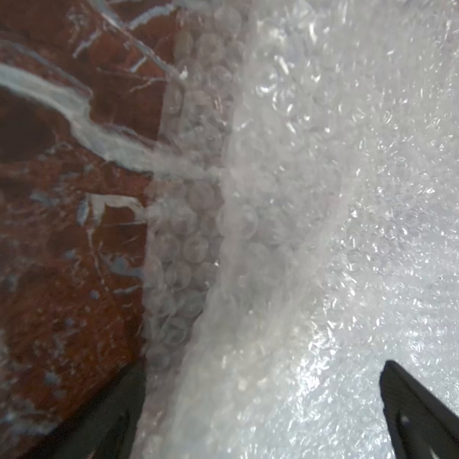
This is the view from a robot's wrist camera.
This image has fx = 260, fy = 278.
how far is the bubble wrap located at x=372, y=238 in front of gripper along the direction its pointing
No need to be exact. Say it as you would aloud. three inches
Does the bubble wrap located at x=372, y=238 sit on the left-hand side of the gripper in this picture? nope
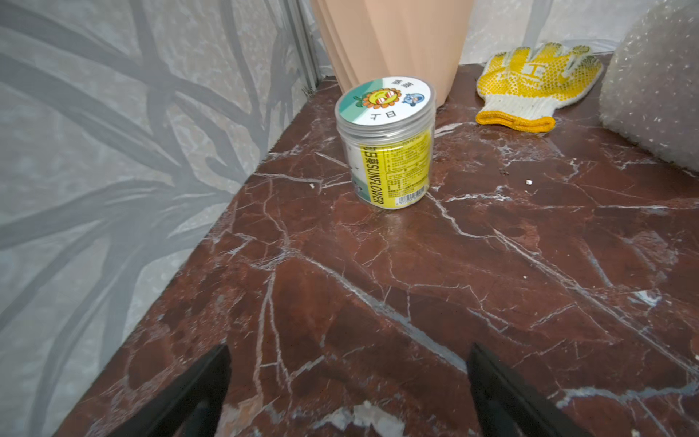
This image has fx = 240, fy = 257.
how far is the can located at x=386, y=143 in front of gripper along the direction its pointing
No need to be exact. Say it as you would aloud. five inches
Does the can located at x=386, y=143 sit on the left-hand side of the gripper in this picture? nope
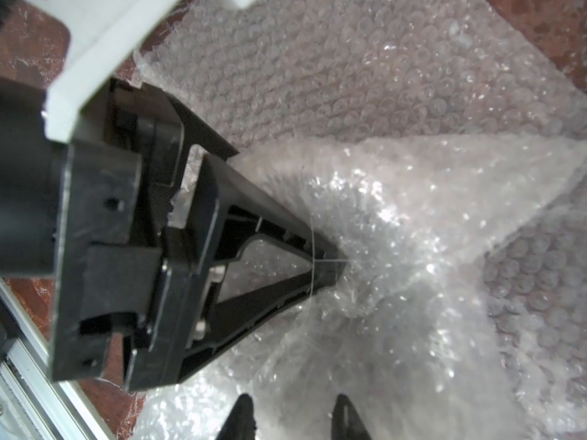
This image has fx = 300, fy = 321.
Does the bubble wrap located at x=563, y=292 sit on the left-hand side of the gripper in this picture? nope
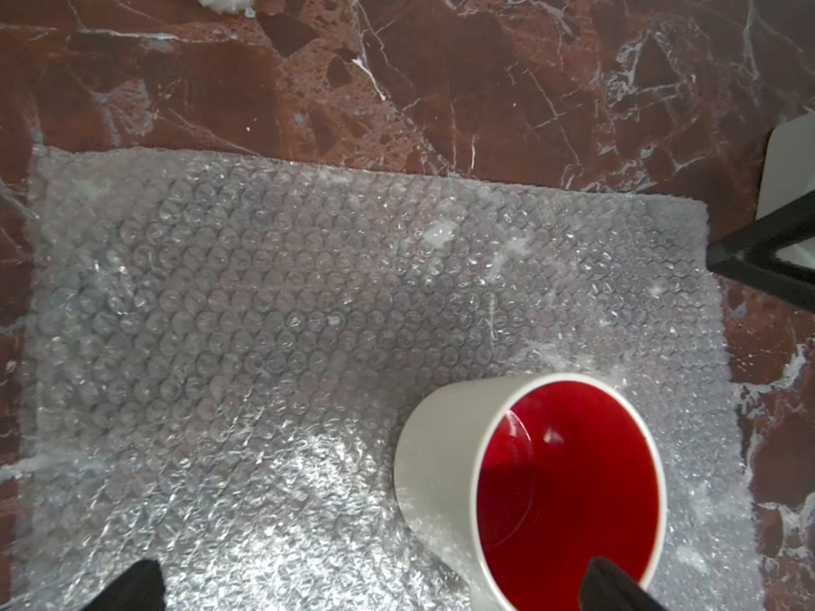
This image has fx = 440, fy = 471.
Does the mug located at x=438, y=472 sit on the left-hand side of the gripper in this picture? nope
